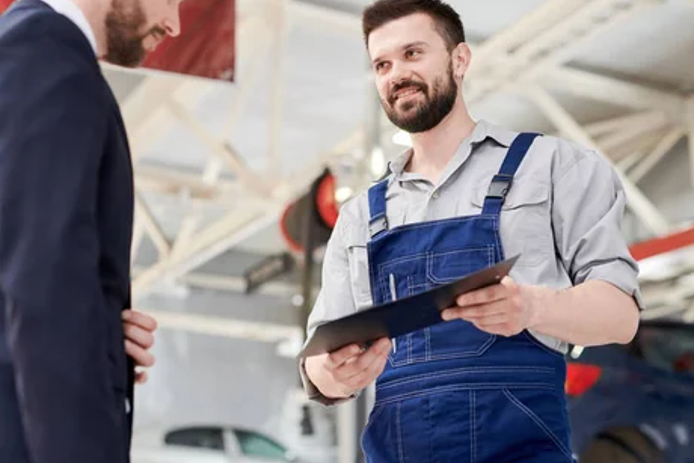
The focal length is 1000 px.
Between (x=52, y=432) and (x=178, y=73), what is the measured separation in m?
4.86

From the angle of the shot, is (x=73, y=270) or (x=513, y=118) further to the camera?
(x=513, y=118)

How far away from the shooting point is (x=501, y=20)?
32.3 ft

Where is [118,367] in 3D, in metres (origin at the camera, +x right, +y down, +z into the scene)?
(-0.27, 0.16, 1.17)

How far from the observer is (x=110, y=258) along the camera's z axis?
3.93ft

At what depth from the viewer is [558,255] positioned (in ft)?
6.18

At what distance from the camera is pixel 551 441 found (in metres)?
1.72

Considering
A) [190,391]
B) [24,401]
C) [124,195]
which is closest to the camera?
[24,401]

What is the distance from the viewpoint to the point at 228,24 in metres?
5.98

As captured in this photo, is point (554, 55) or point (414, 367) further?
point (554, 55)

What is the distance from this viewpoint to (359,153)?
38.3 feet

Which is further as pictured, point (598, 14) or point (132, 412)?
point (598, 14)

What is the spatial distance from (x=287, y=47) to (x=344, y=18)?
4.15 feet

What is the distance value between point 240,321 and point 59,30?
18.2 meters

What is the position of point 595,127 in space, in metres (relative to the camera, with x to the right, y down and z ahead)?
(2.94, -1.23, 12.02)

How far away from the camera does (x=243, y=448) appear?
1142cm

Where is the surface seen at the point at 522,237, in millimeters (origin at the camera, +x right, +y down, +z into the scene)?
(320, 11, 1833)

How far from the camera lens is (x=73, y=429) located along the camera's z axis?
1042 millimetres

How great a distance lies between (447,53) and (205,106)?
33.3 feet

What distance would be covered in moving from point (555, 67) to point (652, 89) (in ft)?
5.57

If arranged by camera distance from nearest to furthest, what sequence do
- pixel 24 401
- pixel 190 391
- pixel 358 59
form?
pixel 24 401 → pixel 358 59 → pixel 190 391

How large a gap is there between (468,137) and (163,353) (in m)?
16.9

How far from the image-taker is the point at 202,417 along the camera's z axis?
731 inches
